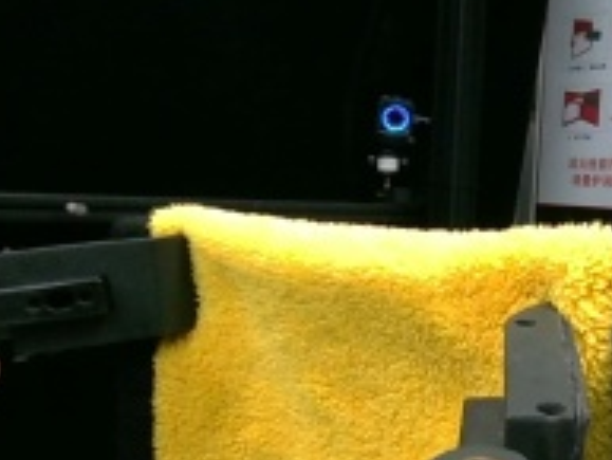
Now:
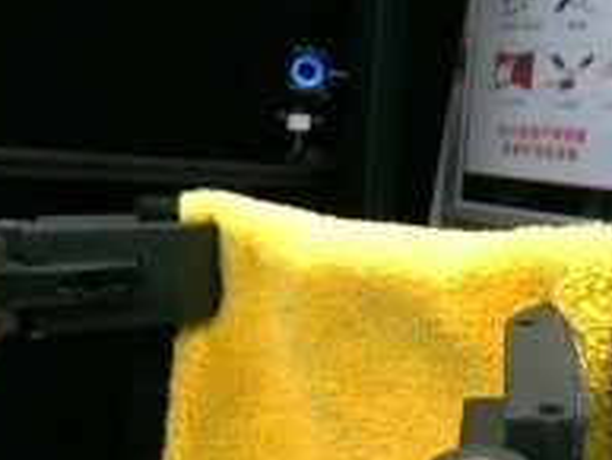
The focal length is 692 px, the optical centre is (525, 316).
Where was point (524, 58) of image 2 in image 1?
[591, 96]
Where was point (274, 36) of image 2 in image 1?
[365, 89]
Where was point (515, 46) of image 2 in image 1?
[582, 85]
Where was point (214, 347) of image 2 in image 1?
moved
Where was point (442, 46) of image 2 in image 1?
[516, 89]
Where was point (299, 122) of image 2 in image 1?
[388, 164]
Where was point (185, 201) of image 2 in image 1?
moved
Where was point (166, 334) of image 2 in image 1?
moved
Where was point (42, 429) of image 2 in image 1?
hidden
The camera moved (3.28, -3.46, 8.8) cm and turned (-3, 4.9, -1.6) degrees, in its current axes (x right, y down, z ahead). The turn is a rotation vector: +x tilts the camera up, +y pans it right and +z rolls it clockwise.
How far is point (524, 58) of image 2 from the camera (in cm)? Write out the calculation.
Match in image 1: (591, 96)
Lens distortion: small
With the camera's turn undone = (591, 96) rotated by (3, -4.9, 1.6) degrees = (539, 58)
Disparity in x = 539 − 524 = 15 px
Pixels from centre = 539 − 525 = 14 px
Depth = (focal length × move right − pixels from centre × move ahead) / disparity = (692 × 3.28 − 14 × 8.8) / 15 = (2269.76 − 123.2) / 15 = 2146.56 / 15 = 143.1 cm
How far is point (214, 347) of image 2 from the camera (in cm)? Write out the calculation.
Match in image 1: it moved, so can't triangulate
Estimated depth ≈ 17.3 cm
